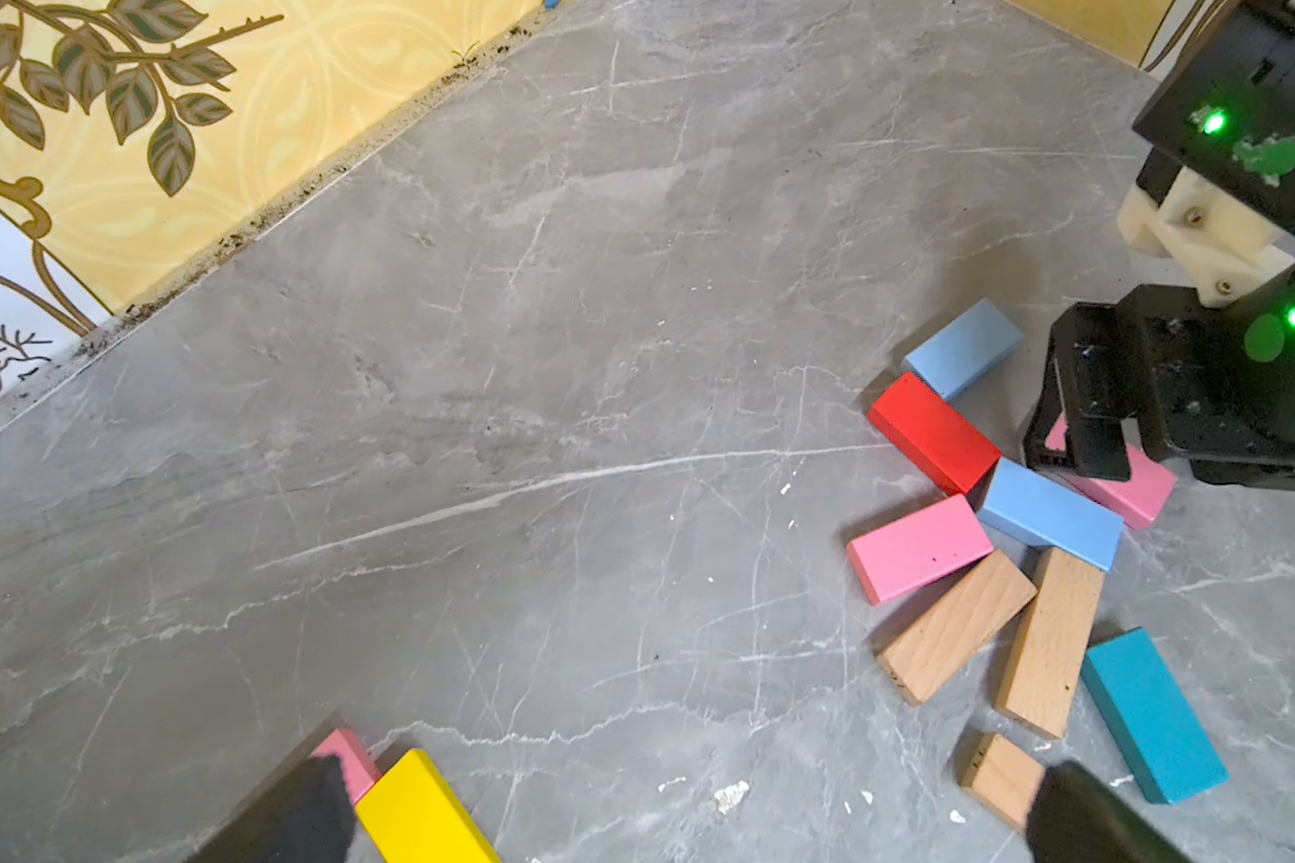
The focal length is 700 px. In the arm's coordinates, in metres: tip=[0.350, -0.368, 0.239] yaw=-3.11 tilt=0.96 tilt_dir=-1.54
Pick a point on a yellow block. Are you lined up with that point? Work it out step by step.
Yellow block: pixel (427, 837)
Where the gripper would land if it went straight down: (683, 801)
Offset right in the picture ≈ -0.102 m
Offset up in the picture ≈ -0.012 m
Picture right, in the arm's axes = (cos(yaw), sin(yaw)) = (cos(-3.11), sin(-3.11)) = (-1.000, -0.032)
Picture up, in the arm's axes = (-sin(yaw), cos(yaw)) = (0.032, -1.000)
Move = offset right * picture right + offset up * picture up = -0.102 * (-1.000, -0.032) + (-0.012) * (0.032, -1.000) = (0.102, 0.015) m
Target = tip + move = (0.350, -0.368) + (0.102, 0.015) = (0.452, -0.353) m
Length of the move = sqrt(0.102^2 + 0.015^2) = 0.103 m
Lined up (within 0.02 m)? 0.103 >= 0.02, so no
